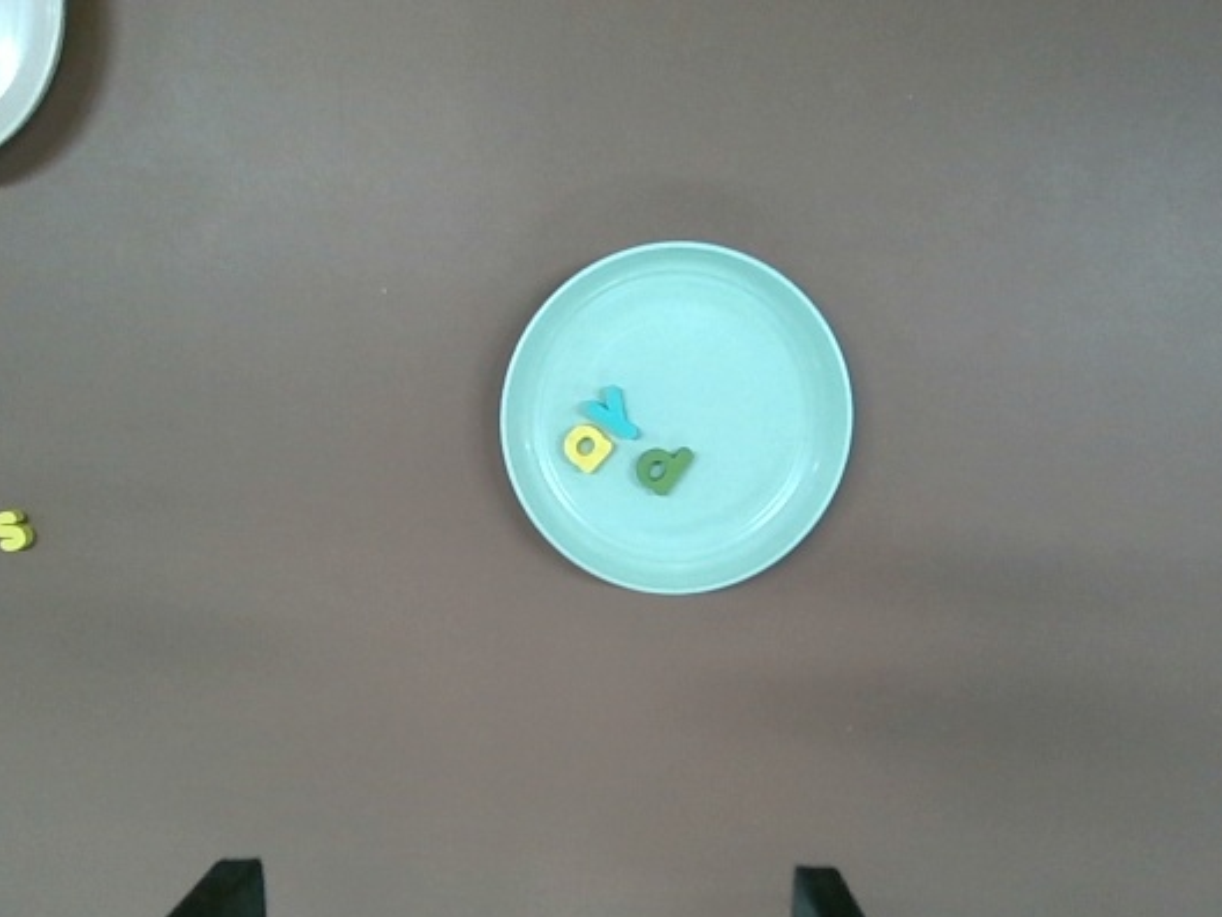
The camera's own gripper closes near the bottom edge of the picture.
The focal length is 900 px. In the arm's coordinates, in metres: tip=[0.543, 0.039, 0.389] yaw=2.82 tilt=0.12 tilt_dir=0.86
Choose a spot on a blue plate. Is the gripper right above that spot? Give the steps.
Blue plate: at (720, 357)
Where the gripper would land: (599, 514)
Offset right in the image ≈ 0.072 m
Offset up in the image ≈ 0.091 m
Image right, in the arm's axes = (cos(yaw), sin(yaw)) = (cos(2.82), sin(2.82)) = (-0.949, 0.316)
Image up, in the arm's axes = (-sin(yaw), cos(yaw)) = (-0.316, -0.949)
Move = offset right · image right + offset up · image up = 0.072 · (-0.949, 0.316) + 0.091 · (-0.316, -0.949) = (-0.097, -0.064) m
New position = tip + move = (0.543, 0.039) + (-0.097, -0.064) = (0.446, -0.025) m
Distance to move = √((-0.097)² + (-0.064)²) = 0.116 m
Lined up (within 0.02 m)? 0.116 ≥ 0.02, so no
